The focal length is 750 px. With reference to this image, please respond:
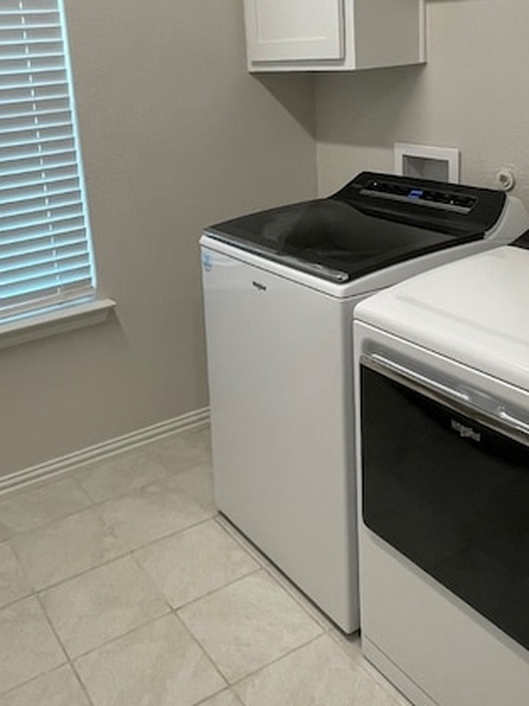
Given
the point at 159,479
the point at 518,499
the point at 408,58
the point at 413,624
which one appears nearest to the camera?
the point at 518,499

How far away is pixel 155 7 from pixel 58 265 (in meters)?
0.90

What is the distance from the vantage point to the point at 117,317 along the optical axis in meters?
2.59

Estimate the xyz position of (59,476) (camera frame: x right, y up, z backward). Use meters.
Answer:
(-0.71, -0.41, -2.66)

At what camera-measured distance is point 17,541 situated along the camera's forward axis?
2.38 meters

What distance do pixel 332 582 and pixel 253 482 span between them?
1.17 ft

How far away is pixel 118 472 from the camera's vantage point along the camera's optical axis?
8.84 ft

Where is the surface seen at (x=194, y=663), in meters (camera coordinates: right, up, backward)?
(-0.17, -0.74, -1.95)

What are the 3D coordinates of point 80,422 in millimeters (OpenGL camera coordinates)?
(-646, -231, -2659)

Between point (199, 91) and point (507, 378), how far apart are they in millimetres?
1620

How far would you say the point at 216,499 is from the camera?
8.02ft

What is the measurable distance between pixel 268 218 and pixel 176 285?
2.16ft

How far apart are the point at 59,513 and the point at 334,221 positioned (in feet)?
4.24

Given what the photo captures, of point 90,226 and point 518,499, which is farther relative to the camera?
point 90,226

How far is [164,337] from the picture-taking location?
2.72m

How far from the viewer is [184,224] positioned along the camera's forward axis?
260cm

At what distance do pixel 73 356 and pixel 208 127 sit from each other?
0.91m

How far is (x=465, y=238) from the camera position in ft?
6.16

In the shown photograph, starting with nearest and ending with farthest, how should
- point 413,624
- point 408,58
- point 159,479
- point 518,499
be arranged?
point 518,499 → point 413,624 → point 408,58 → point 159,479

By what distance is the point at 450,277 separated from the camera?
1.64 m

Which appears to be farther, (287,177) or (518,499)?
(287,177)

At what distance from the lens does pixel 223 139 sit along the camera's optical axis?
2562 millimetres

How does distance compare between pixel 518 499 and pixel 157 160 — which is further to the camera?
pixel 157 160
